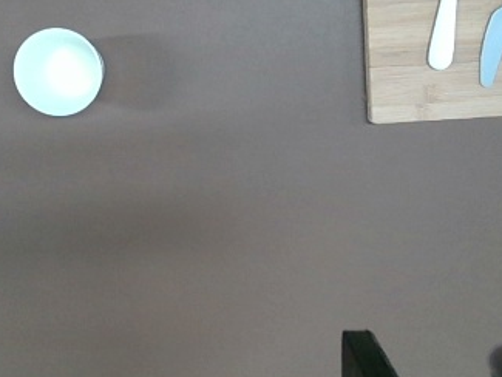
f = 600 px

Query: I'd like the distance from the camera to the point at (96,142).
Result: About 595 mm.
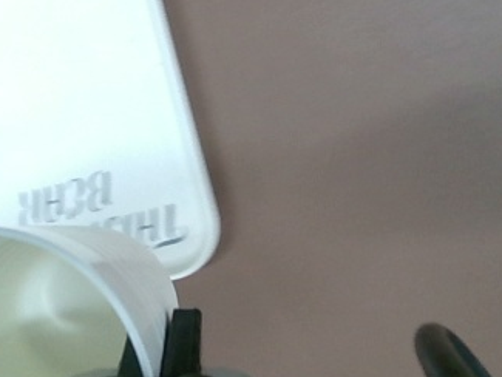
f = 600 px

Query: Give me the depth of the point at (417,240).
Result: About 358 mm.
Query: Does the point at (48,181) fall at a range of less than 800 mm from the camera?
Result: Yes.
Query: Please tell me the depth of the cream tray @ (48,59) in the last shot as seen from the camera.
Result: About 356 mm.
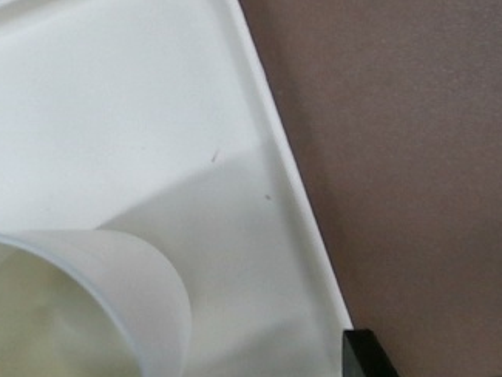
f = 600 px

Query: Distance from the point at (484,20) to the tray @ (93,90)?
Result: About 132 mm.
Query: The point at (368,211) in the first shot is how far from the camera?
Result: About 618 mm.
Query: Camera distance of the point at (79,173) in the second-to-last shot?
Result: About 367 mm.
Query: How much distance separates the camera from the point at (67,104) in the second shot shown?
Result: About 360 mm.
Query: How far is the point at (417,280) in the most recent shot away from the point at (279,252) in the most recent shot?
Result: About 45 mm.
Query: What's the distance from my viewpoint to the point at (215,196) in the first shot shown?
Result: About 610 mm.
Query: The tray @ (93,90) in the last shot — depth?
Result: About 203 mm.
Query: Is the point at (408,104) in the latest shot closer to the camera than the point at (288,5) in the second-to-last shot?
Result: Yes.
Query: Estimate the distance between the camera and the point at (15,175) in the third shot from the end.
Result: About 599 mm.
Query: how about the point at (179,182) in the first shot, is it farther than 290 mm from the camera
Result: Yes.
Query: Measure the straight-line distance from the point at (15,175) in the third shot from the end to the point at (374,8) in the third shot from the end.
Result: About 393 mm.
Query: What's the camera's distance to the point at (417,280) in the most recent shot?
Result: About 200 mm.
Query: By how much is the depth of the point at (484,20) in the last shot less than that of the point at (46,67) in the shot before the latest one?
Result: 165 mm.
